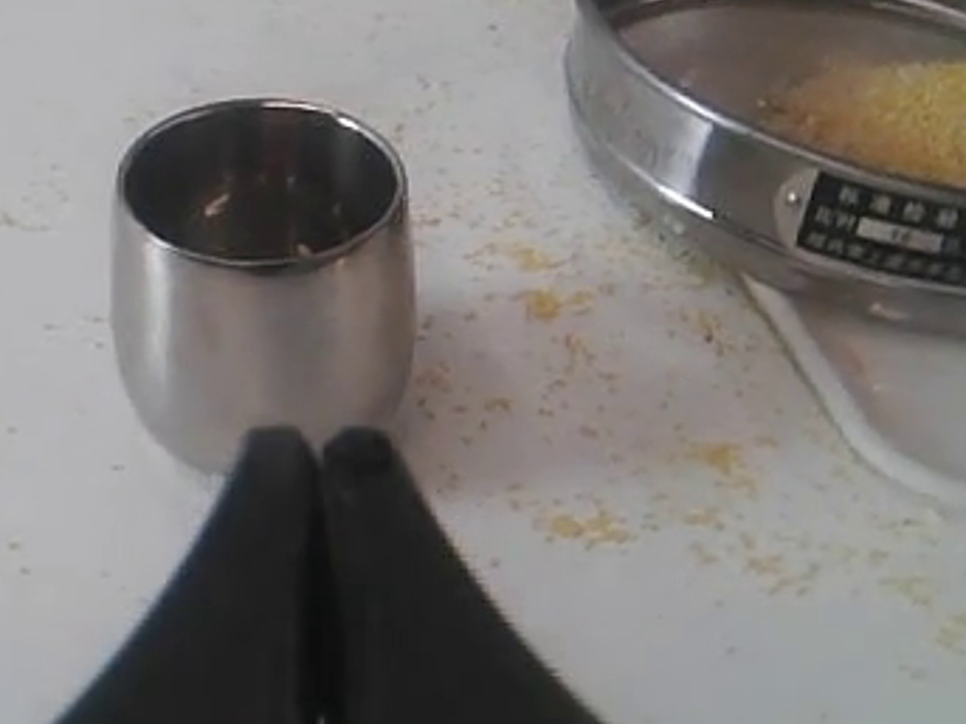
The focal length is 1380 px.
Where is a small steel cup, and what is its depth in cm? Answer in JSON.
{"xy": [260, 209], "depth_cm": 34.9}
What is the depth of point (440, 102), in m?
0.483
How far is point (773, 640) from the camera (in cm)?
29.4
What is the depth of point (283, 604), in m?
0.087
